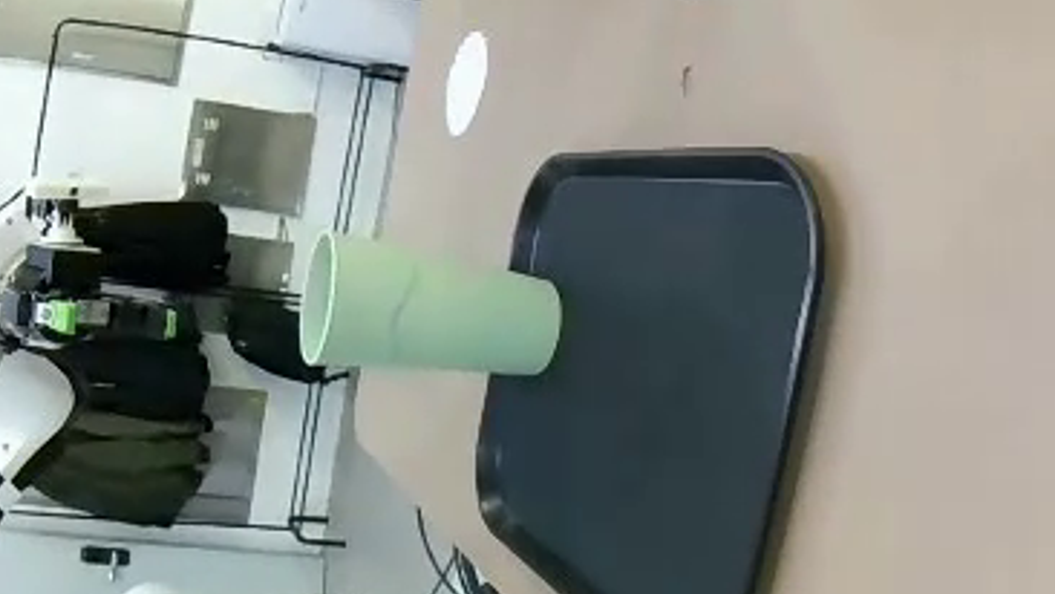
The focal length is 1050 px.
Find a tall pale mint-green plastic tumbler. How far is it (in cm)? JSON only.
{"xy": [384, 307], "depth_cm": 62.8}
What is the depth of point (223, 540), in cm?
440.8
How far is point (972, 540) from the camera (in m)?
0.343
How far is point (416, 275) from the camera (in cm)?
63.8
